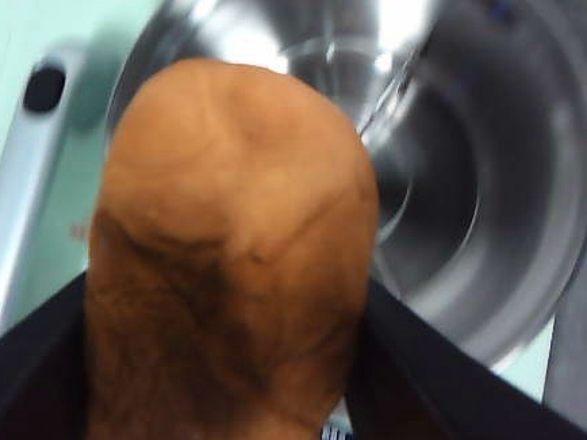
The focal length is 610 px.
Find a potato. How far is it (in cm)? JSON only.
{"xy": [236, 248], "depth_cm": 8.8}
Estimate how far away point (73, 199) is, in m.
0.265
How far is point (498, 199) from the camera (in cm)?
20.3
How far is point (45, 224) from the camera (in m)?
0.260
